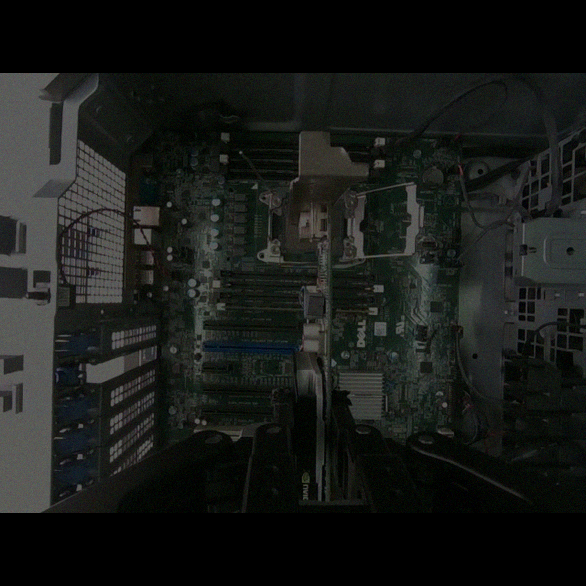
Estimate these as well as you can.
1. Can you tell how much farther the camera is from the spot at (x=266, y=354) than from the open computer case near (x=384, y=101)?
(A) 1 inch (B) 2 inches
(B) 2 inches
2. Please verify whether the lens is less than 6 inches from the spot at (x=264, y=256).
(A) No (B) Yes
(A) No
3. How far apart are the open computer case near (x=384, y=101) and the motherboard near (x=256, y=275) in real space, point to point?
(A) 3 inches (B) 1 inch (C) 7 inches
(C) 7 inches
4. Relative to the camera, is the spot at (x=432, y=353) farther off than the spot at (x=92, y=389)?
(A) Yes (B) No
(A) Yes
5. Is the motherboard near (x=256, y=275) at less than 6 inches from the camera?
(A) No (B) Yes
(A) No
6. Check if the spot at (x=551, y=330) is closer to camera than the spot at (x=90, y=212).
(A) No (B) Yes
(A) No
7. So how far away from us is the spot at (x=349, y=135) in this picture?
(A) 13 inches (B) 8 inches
(A) 13 inches
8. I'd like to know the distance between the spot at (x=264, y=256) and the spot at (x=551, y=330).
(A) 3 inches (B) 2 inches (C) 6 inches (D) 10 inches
(D) 10 inches
